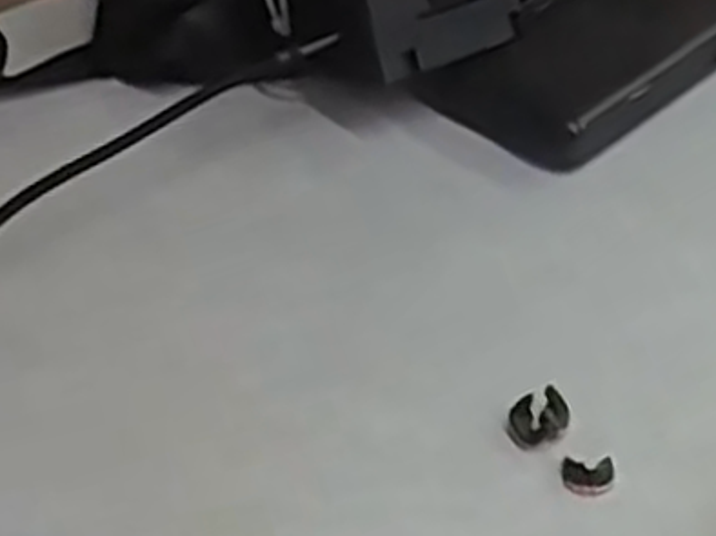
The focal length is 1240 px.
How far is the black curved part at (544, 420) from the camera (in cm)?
40.4
